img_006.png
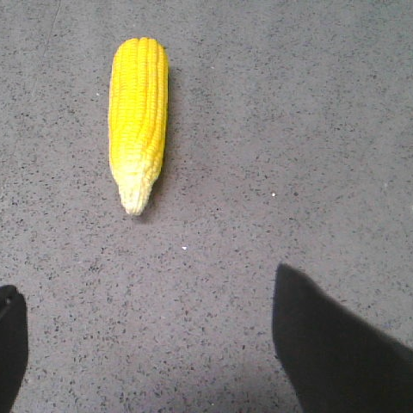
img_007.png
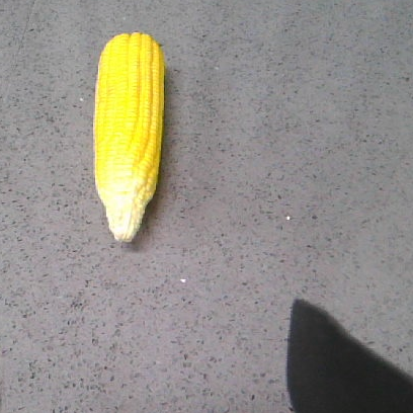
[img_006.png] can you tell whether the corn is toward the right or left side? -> left
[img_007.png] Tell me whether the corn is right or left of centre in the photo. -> left
